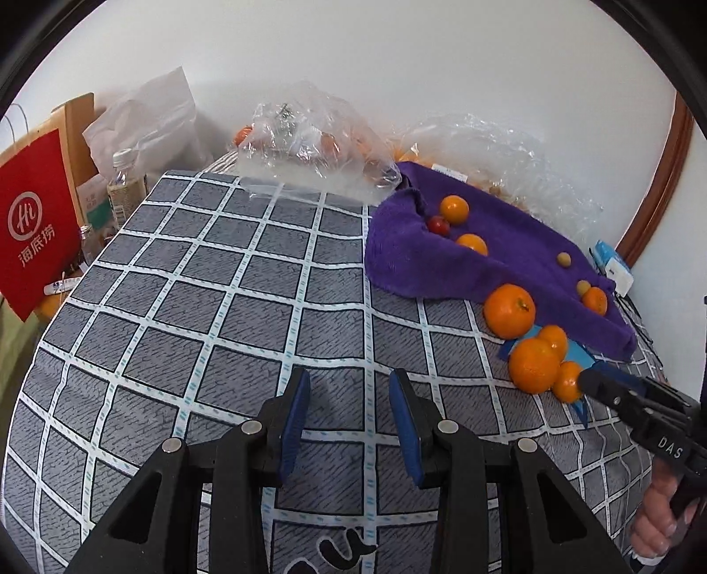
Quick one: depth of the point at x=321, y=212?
The depth is 231 millimetres.
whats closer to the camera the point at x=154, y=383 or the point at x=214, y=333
That would be the point at x=154, y=383.
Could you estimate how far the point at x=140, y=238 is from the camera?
It's roughly 163 millimetres from the lens.
